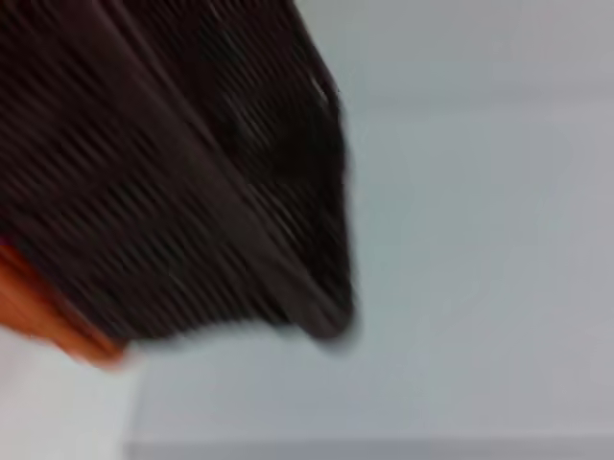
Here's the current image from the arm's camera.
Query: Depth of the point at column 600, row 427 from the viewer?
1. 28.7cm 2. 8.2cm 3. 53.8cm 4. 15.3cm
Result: 3. 53.8cm
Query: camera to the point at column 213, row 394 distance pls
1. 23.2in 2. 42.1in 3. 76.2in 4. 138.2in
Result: 1. 23.2in
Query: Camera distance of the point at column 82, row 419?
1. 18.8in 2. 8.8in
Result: 1. 18.8in
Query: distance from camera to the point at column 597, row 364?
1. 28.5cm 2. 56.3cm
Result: 2. 56.3cm
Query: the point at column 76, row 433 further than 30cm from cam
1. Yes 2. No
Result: 1. Yes
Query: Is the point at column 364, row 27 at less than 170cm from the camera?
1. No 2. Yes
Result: 2. Yes
